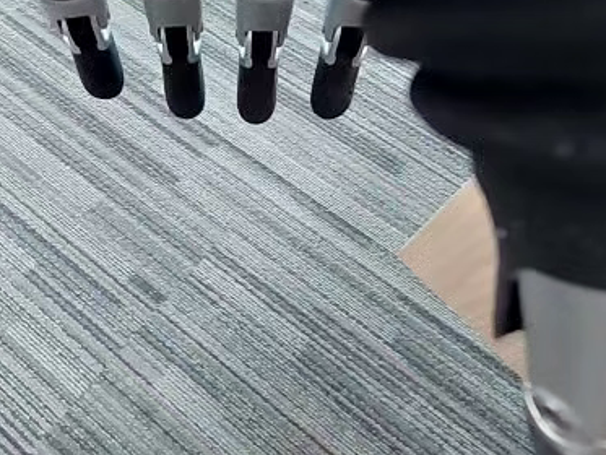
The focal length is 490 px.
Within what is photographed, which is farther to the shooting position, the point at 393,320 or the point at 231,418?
the point at 393,320

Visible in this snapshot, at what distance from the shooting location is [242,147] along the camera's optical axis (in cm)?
64.2

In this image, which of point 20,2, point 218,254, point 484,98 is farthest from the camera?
point 20,2

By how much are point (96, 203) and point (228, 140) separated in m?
0.188

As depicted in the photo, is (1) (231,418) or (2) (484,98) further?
(1) (231,418)

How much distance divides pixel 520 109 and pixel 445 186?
25.64 inches

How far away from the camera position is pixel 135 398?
49.0 cm

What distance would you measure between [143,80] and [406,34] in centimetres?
67.6

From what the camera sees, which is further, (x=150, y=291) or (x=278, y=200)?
(x=278, y=200)

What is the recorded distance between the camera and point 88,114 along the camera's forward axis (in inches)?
24.36

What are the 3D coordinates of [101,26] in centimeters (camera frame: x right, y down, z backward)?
(-5.6, -5.6, -12.9)

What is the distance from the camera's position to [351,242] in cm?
61.1

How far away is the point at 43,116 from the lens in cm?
60.4

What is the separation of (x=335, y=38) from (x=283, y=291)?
0.467m

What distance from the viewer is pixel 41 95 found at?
0.617 m

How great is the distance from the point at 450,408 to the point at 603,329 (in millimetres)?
537

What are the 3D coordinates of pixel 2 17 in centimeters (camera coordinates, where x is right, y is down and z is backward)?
(-43.6, -30.6, -65.7)

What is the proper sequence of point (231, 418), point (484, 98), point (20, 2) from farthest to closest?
point (20, 2) → point (231, 418) → point (484, 98)

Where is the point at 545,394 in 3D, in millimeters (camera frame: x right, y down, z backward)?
(31, 21, -70)

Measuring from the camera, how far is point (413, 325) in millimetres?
581

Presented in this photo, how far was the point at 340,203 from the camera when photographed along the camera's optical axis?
63.2 centimetres

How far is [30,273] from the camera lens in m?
0.517

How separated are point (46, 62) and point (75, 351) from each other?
40.5 cm
